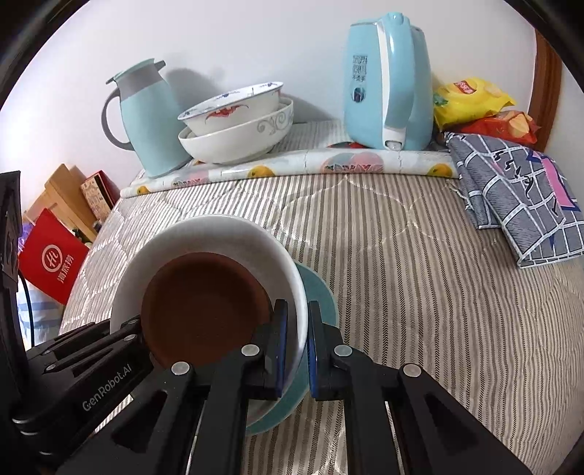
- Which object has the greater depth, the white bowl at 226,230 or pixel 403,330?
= pixel 403,330
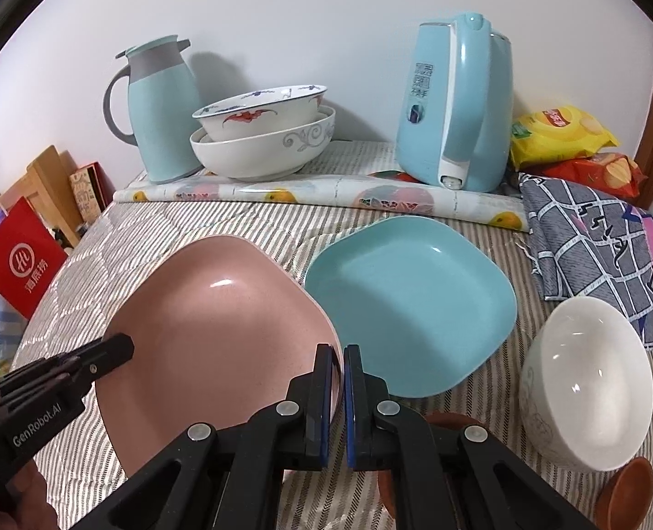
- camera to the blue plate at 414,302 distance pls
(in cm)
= 21.2
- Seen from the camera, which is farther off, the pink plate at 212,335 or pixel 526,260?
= pixel 526,260
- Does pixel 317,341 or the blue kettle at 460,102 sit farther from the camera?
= blue kettle at 460,102
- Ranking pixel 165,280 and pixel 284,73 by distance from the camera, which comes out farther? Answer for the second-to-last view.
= pixel 284,73
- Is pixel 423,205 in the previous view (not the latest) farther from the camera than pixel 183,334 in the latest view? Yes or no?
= Yes.
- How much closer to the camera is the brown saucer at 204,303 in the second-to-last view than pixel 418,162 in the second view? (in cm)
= 17.8
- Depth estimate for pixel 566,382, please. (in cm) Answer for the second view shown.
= 13.9
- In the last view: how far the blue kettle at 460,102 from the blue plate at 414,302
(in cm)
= 17.1
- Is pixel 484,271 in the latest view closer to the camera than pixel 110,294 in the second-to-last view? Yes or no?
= Yes.
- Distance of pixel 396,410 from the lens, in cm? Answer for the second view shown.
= 7.3
